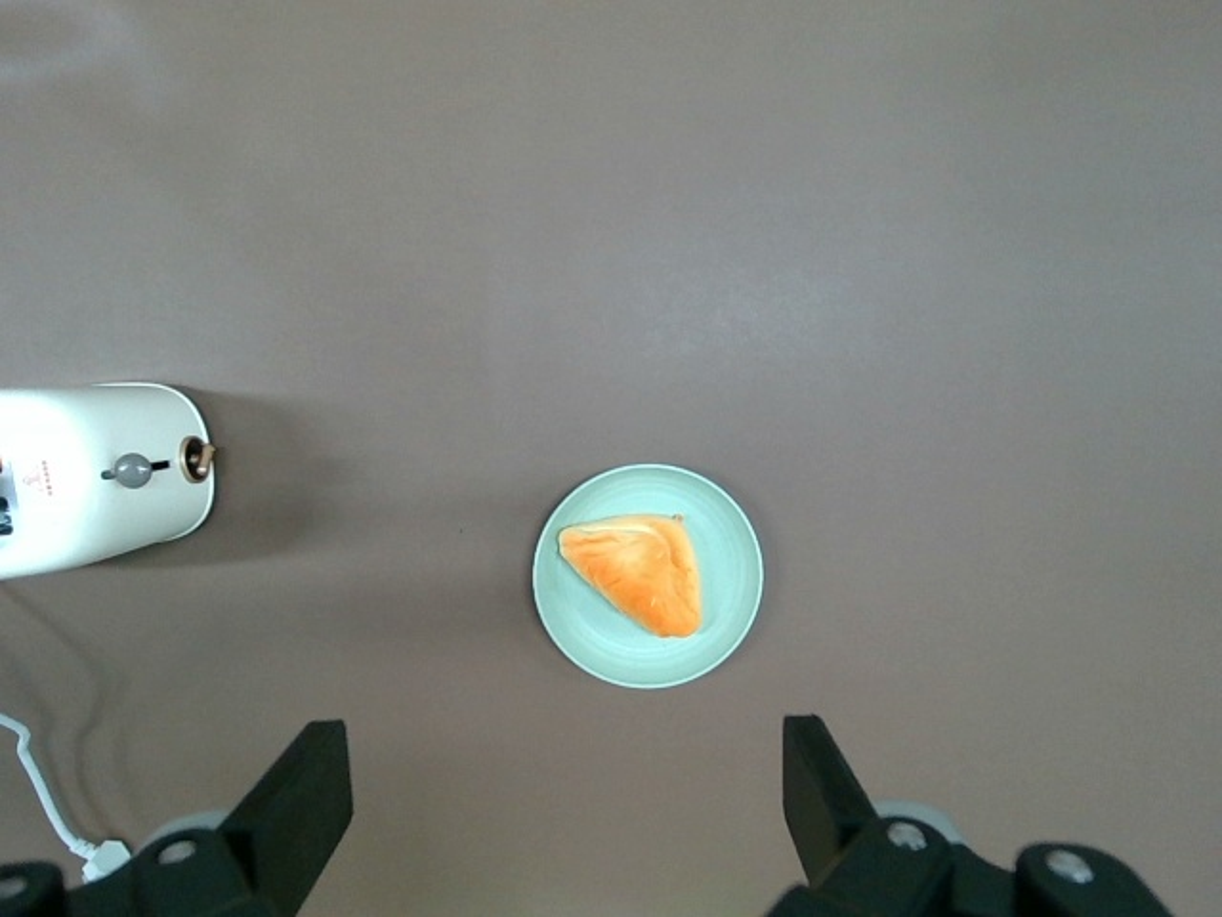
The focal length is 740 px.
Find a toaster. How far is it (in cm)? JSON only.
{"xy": [96, 516], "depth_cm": 49.9}
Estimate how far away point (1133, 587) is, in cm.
66.8
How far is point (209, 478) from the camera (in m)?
0.620
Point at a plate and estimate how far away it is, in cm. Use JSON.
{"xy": [736, 516], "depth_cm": 64.2}
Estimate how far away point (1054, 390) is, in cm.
65.0
